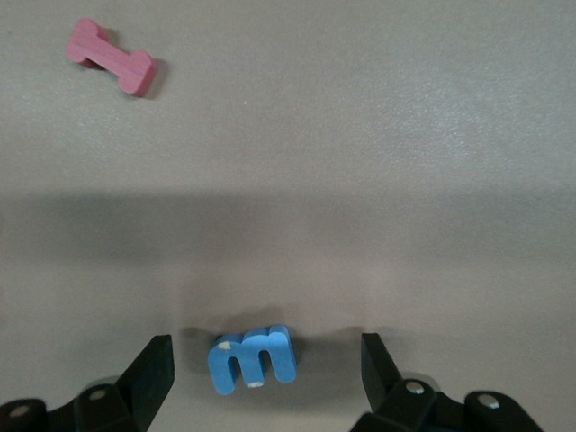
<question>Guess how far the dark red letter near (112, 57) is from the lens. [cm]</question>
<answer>Estimated at 13.4 cm.</answer>
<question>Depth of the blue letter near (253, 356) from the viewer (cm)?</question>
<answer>14.7 cm from the camera.</answer>
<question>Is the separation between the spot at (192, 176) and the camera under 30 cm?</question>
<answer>yes</answer>
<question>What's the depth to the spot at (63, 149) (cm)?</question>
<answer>The camera is 14.7 cm from the spot at (63, 149).</answer>
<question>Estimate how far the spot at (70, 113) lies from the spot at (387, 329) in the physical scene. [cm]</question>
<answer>approx 16.4 cm</answer>
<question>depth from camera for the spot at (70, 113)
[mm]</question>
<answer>Maybe 145 mm.</answer>
